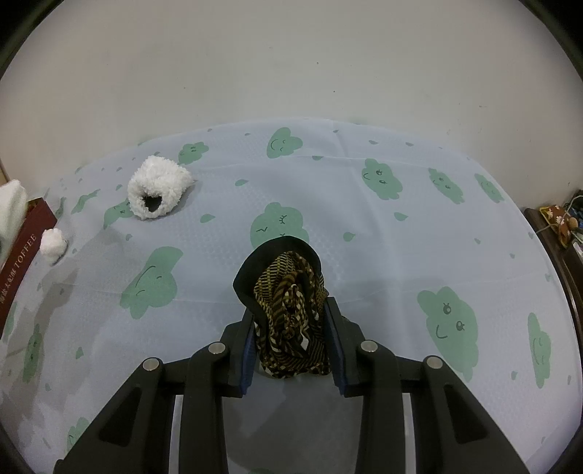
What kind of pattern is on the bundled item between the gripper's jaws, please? Black and gold animal-print style
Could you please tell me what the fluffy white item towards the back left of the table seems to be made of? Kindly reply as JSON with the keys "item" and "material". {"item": "fluffy white item", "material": "soft, fuzzy fabric"}
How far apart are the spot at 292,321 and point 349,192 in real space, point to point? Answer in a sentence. The distance is about 140 millimetres.
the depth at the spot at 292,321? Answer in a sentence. I'd estimate 93 millimetres.
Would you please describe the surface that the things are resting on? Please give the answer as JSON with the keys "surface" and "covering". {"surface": "table", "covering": "pale cloth with green shapes printed on it"}
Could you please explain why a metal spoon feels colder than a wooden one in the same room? Metal conducts heat away from your hand faster than wood does, so it feels colder even at the same temperature.
